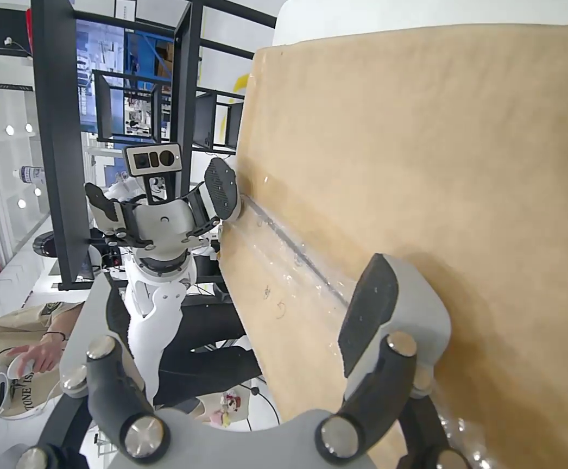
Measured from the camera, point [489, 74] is 82 mm away.
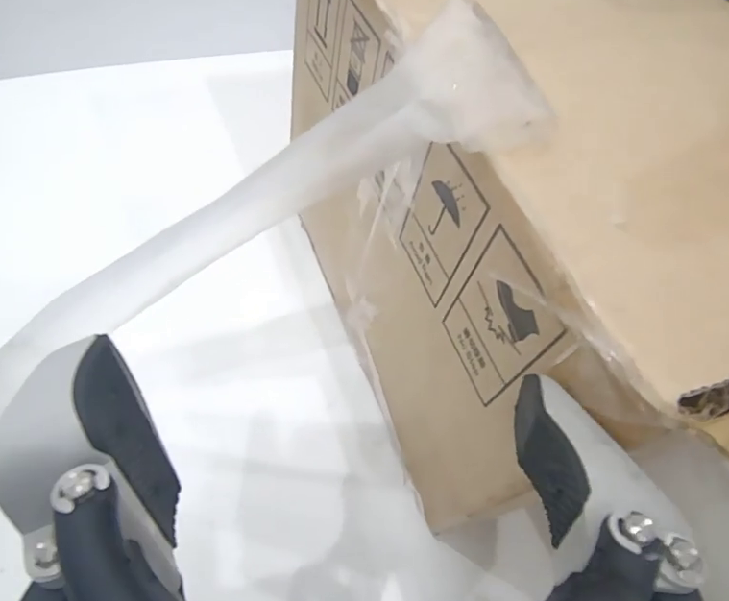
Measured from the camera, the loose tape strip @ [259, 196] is 136 mm away.
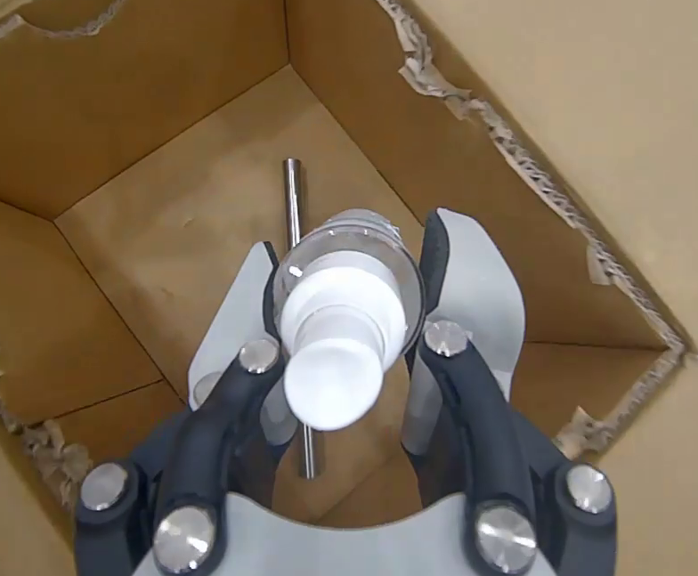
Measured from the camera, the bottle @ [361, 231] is 102 mm away.
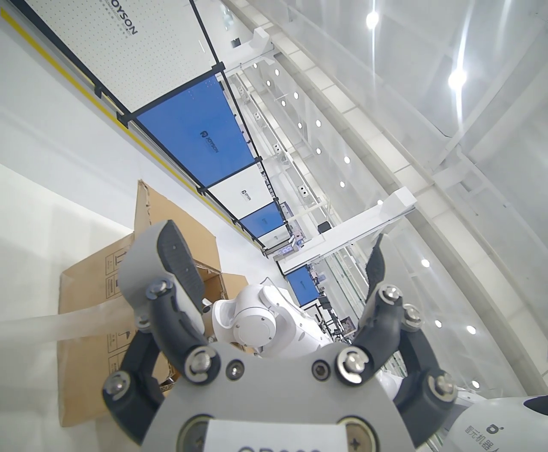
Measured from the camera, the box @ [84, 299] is 291 mm away.
